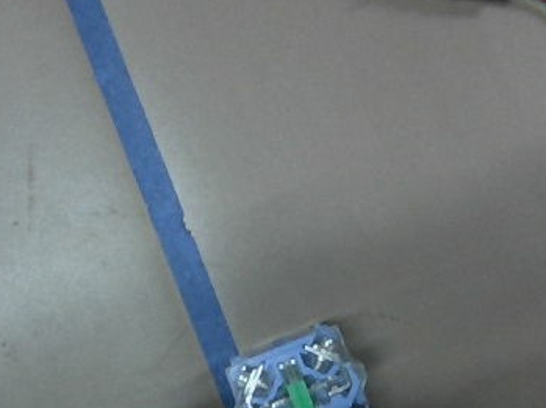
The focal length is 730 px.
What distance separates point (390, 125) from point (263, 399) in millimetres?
92

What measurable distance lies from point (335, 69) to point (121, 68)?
0.07 metres

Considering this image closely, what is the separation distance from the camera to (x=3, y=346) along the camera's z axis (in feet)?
0.70

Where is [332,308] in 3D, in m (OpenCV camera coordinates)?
(0.018, 0.032, 0.222)

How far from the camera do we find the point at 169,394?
0.22 metres

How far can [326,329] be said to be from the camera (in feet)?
0.66

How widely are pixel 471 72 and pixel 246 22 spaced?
0.234ft

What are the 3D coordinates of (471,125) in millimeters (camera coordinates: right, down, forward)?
(61, -24, 228)

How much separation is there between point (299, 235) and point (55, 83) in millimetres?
88

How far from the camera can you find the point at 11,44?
0.22m

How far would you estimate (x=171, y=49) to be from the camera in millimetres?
224

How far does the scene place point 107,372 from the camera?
0.708ft

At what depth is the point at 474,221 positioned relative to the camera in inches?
8.89

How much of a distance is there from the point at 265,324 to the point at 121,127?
0.245 ft

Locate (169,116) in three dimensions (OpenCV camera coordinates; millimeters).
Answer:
(-32, -27, 222)

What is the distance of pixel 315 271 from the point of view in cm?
22.2

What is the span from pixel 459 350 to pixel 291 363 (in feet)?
0.20

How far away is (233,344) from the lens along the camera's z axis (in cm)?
21.9
